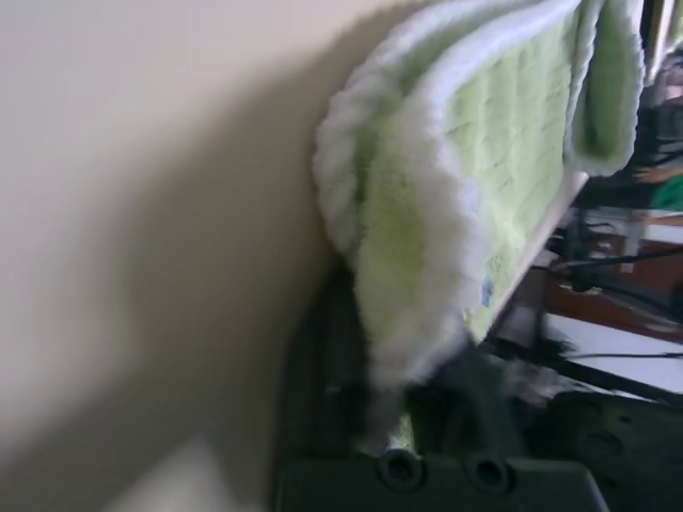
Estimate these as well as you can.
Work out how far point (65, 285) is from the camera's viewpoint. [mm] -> 68 mm.
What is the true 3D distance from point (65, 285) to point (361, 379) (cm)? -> 5.6 cm.
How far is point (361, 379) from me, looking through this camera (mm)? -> 85 mm.
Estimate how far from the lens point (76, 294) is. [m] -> 0.070 m.
